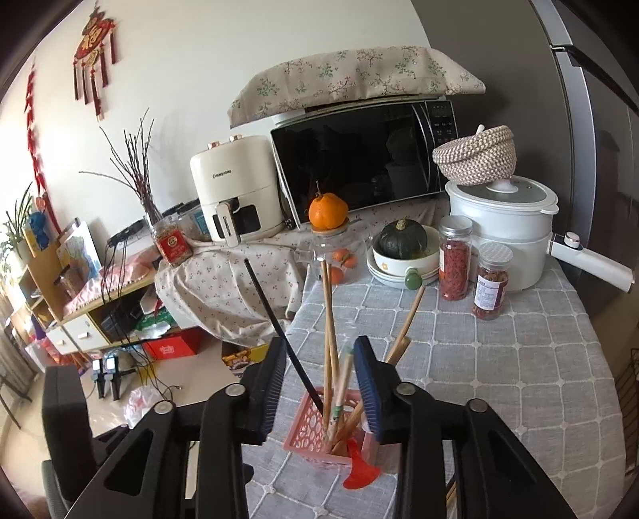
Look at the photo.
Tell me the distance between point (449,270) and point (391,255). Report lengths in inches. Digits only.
4.7
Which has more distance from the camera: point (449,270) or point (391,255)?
point (391,255)
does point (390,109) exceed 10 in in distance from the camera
Yes
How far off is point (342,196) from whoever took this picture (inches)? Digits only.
21.7
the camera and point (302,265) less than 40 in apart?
Yes
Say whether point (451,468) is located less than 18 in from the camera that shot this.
Yes
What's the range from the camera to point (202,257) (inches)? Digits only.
25.8
